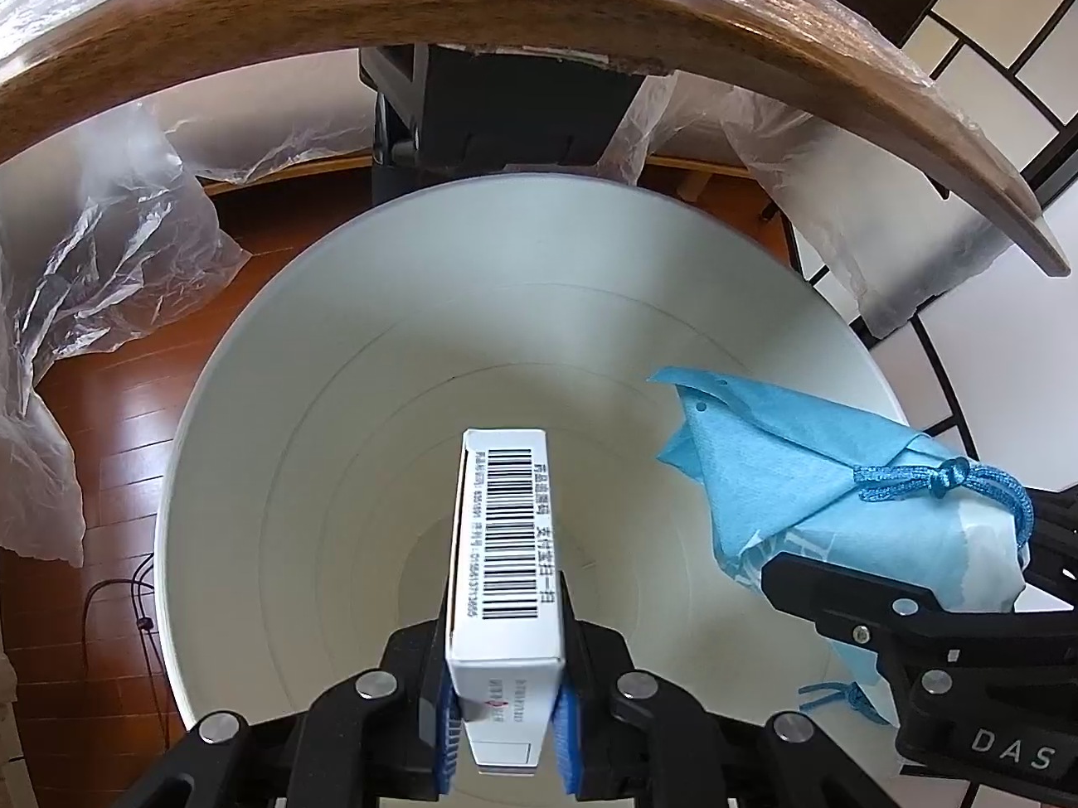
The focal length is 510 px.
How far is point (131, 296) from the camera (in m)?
0.414
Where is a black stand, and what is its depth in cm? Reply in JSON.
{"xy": [499, 111], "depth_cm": 14.3}
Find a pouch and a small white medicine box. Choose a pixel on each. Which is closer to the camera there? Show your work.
Pouch: pixel (824, 493), depth ≈ 11.6 cm
Small white medicine box: pixel (503, 558), depth ≈ 8.0 cm
Depths: 8.0 < 11.6
Answer: small white medicine box
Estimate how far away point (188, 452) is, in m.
0.120
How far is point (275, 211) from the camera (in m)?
0.958
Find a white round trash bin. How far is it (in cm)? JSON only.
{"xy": [310, 459], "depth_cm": 18.3}
